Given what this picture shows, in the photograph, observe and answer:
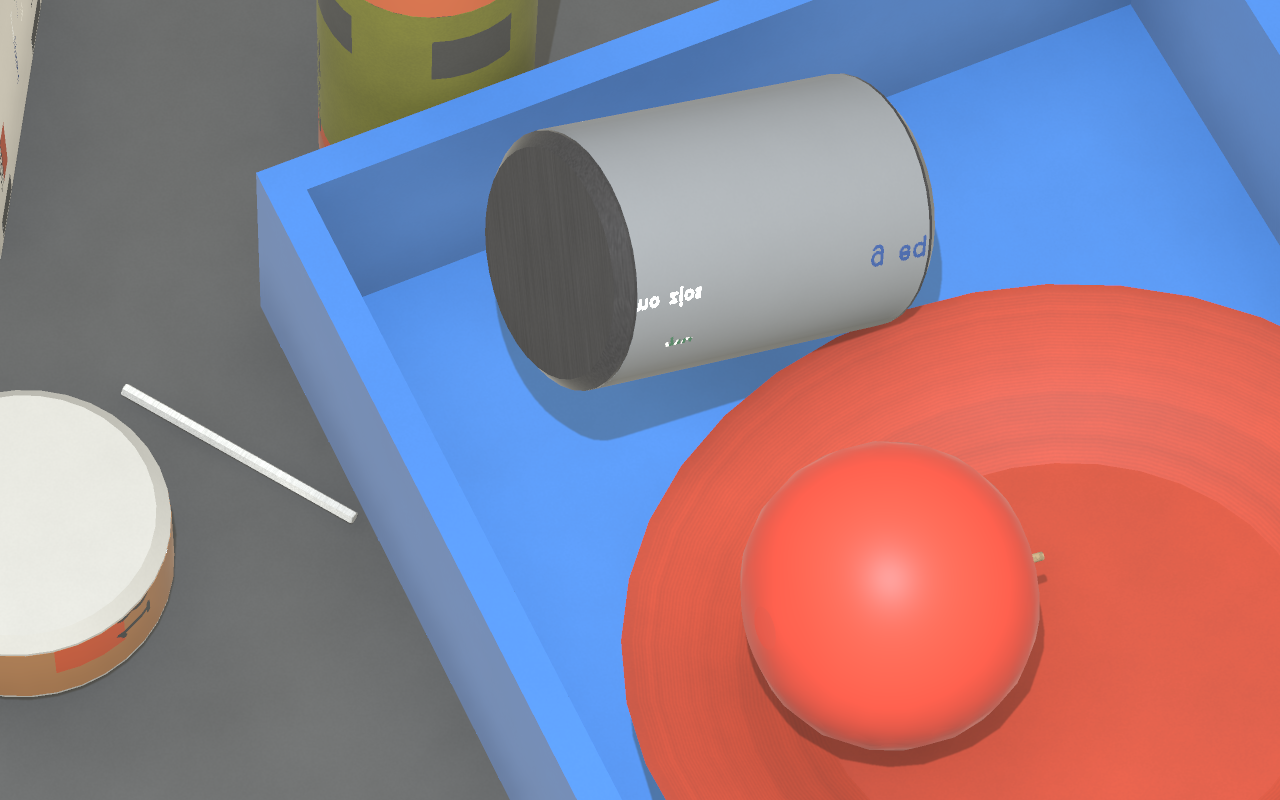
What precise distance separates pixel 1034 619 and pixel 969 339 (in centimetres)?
13.0

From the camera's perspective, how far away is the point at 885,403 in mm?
1456

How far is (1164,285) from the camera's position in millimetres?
1518

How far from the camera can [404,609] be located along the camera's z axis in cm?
145.5

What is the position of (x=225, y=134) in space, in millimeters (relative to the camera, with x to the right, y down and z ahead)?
(-126, -81, 1532)

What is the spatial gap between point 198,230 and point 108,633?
153 mm

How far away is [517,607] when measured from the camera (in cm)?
137.3

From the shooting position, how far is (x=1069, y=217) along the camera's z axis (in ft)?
5.013

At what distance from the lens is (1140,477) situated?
1444 millimetres

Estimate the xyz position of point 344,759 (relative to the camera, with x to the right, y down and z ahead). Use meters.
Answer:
(-0.084, 0.102, 1.431)

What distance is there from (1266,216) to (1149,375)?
0.098m

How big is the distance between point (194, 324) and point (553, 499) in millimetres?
122

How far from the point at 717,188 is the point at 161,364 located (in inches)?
7.68

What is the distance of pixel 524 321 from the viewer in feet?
4.669

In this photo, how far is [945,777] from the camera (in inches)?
54.50

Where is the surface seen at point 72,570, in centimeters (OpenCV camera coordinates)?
(-15.9, 4.8, 141.7)

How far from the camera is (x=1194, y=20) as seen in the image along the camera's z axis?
1525 mm

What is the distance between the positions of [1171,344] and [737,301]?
0.138 m
